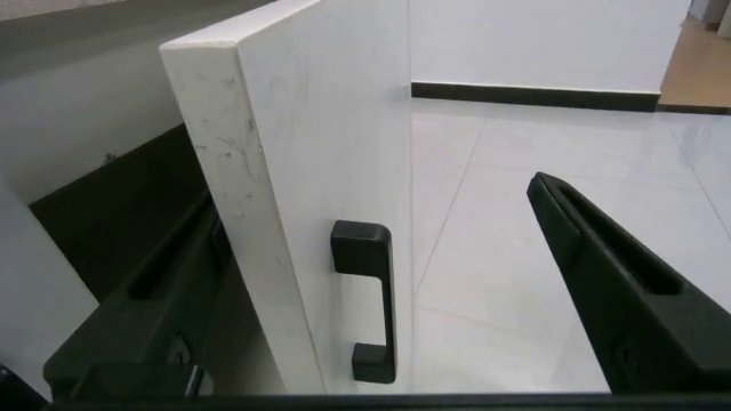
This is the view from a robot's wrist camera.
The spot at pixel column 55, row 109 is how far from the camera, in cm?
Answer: Around 15.4 centimetres.
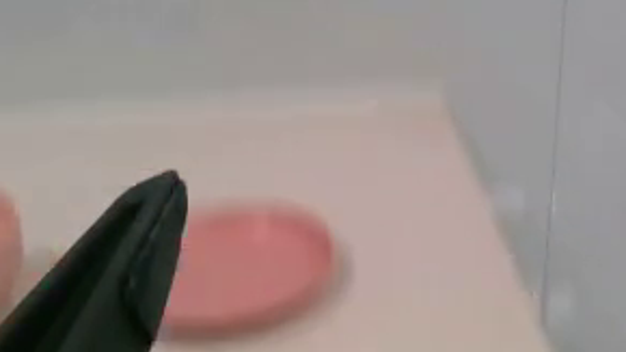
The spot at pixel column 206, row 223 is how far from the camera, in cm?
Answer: Around 62.0 centimetres.
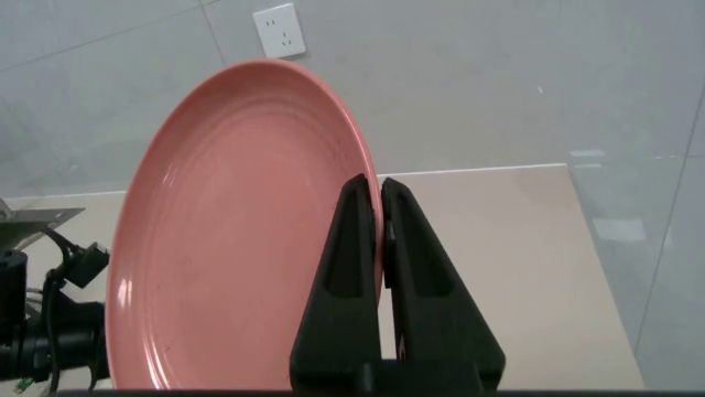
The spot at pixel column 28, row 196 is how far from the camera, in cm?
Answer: Around 123.2 centimetres.
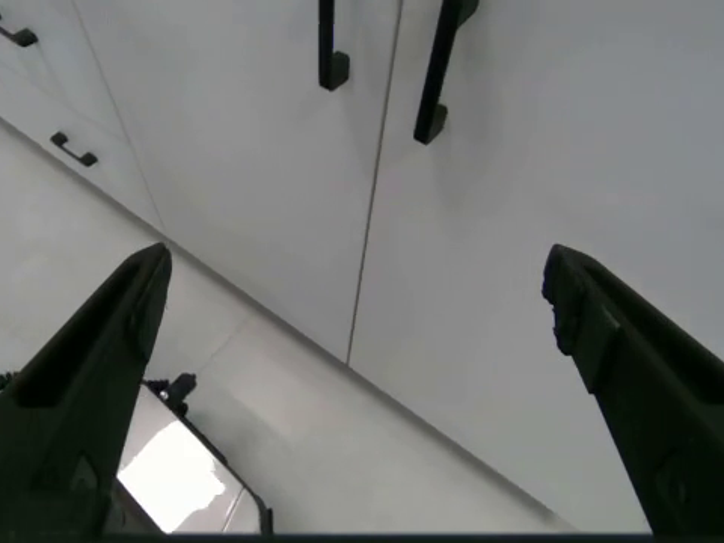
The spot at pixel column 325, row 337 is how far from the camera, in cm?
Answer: Around 71.6 centimetres.
